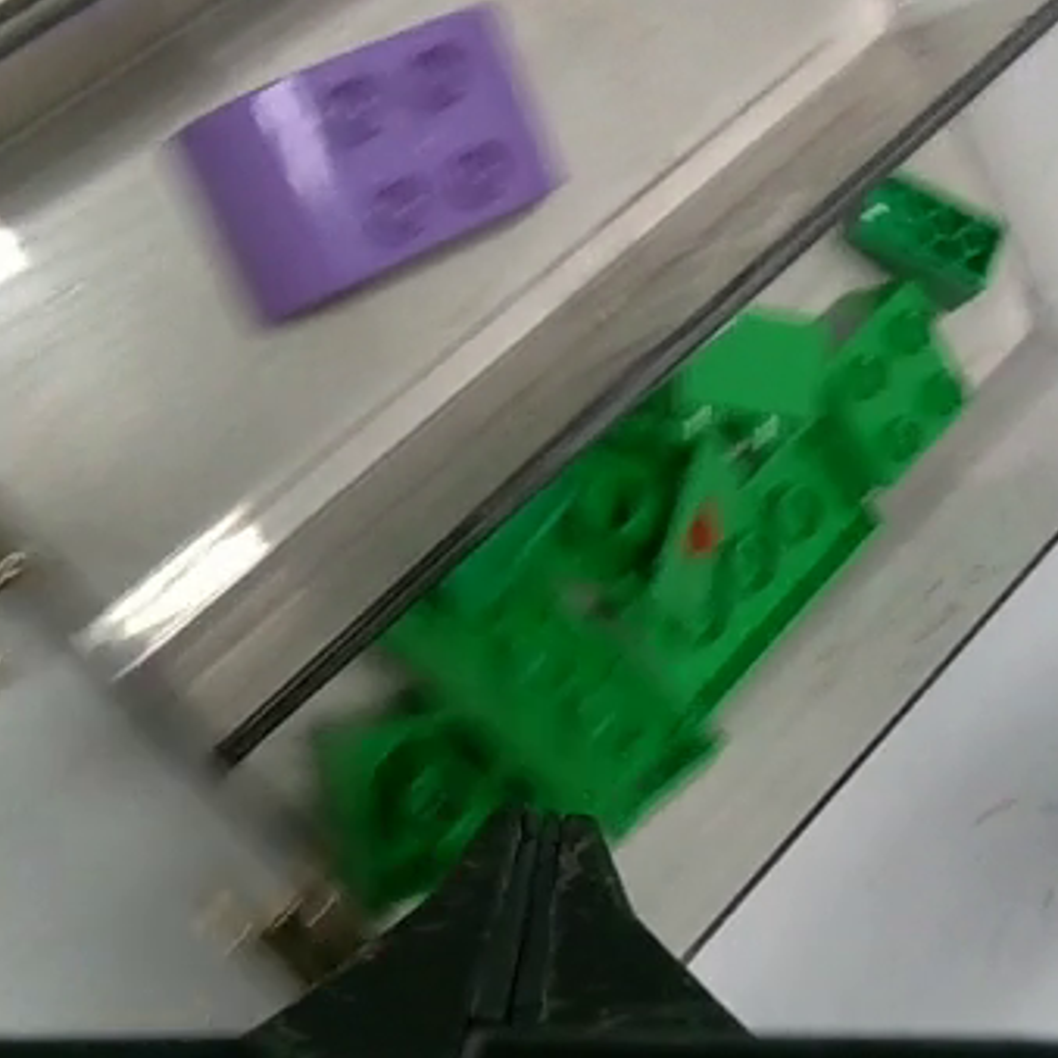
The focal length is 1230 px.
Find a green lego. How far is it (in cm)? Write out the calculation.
Location: (928, 238)
Edges: (902, 277), (953, 199)
Span in pixels = √((953 − 902)² + (277 − 199)²) = 93 px
Physical span ≈ 2.1 cm
Distance = focal length × physical span / span in pixels = 1230 × 2.1 / 93 = 27.8 cm
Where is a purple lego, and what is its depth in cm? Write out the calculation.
Location: (351, 166)
Edges: (222, 227), (519, 89)
Span in pixels = √((519 − 222)² + (227 − 89)²) = 327 px
Physical span ≈ 5.5 cm
Distance = focal length × physical span / span in pixels = 1230 × 5.5 / 327 = 20.7 cm
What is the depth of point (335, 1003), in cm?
8.7
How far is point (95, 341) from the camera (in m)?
0.197
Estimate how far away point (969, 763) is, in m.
0.317
